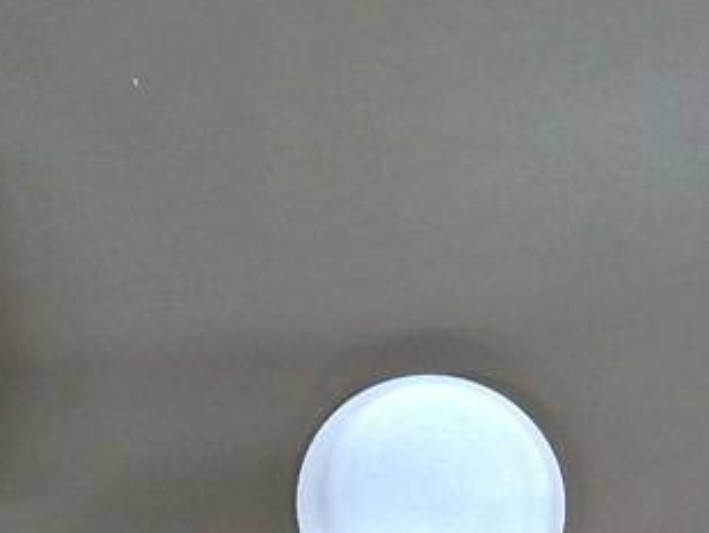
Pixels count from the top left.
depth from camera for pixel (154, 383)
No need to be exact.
64 cm
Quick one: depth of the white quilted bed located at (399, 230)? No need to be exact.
I don't see the white quilted bed anywhere in the frame.
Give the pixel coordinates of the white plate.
(389, 483)
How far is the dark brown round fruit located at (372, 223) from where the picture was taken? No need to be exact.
I can't see the dark brown round fruit here.
